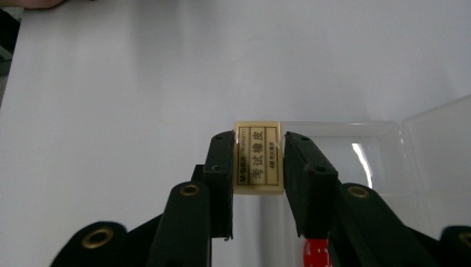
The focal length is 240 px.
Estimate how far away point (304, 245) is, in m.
0.136
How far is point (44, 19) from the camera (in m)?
0.215
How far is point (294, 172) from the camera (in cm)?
8.1
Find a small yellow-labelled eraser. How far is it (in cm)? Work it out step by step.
Pixel: (257, 146)
Endpoints: (258, 121), (258, 194)
Size in the image = 194 - 121 = 73 px
True size: about 2.8 cm
Distance = focal length * true size / size in the image = 240 * 2.8 / 73 = 9.2 cm
